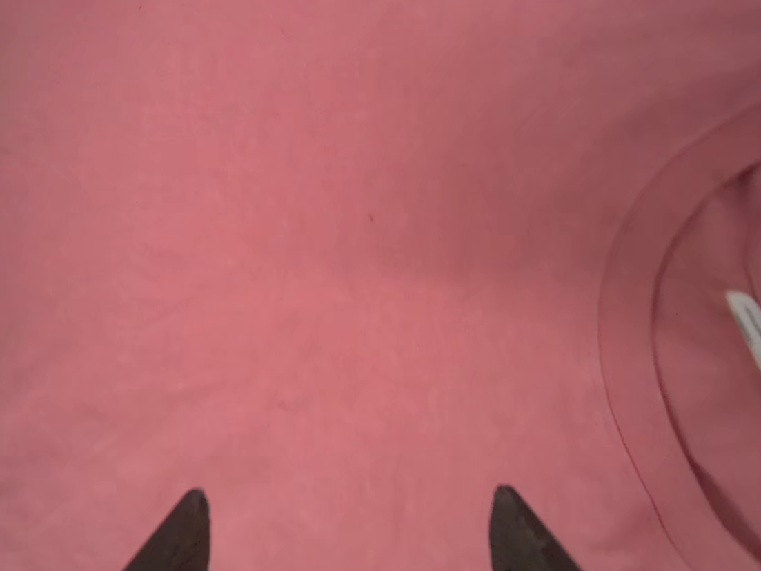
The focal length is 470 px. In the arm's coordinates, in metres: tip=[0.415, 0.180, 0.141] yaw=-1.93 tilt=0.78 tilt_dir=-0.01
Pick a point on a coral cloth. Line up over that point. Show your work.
Coral cloth: pixel (301, 221)
Spot straight below the gripper: (431, 439)
Error right in the image ≈ -0.061 m
Error up in the image ≈ 0.097 m
Image right, in the arm's axes = (cos(yaw), sin(yaw)) = (cos(-1.93), sin(-1.93)) = (-0.352, -0.936)
Image up, in the arm's axes = (-sin(yaw), cos(yaw)) = (0.936, -0.352)
Move = error right × image right + error up × image up = -0.061 × (-0.352, -0.936) + 0.097 × (0.936, -0.352) = (0.112, 0.023) m
New position = tip + move = (0.415, 0.180) + (0.112, 0.023) = (0.527, 0.203) m
Length of the move = √(0.112² + 0.023²) = 0.114 m
Already lined up (within 0.02 m)? 0.114 ≥ 0.02, so no
